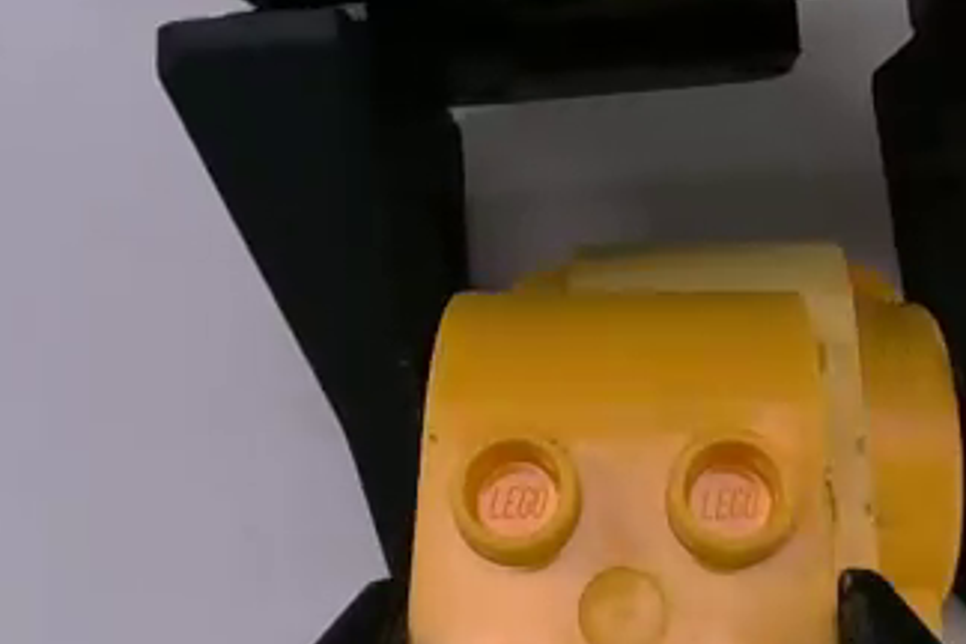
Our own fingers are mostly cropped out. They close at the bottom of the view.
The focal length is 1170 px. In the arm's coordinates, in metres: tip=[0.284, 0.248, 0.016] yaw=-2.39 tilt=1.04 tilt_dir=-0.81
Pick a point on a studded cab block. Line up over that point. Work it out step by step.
Studded cab block: at (624, 612)
Spot straight below the gripper: (620, 642)
Gap right in the image: about 0.001 m
Gap up in the image: about -0.001 m
Image right, in the arm's axes = (cos(yaw), sin(yaw)) = (cos(-2.39), sin(-2.39)) = (-0.731, -0.683)
Image up, in the arm's axes = (-sin(yaw), cos(yaw)) = (0.683, -0.731)
Move = gap right * image right + gap up * image up = 0.001 * (-0.731, -0.683) + (-0.001) * (0.683, -0.731) = (-0.001, 0.000) m
Target = tip + move = (0.284, 0.248) + (-0.001, 0.000) = (0.283, 0.248) m
Length of the move = sqrt((-0.001)^2 + 0.000^2) = 0.001 m
Lined up to begin with (within 0.02 m)? 0.001 < 0.02, so yes
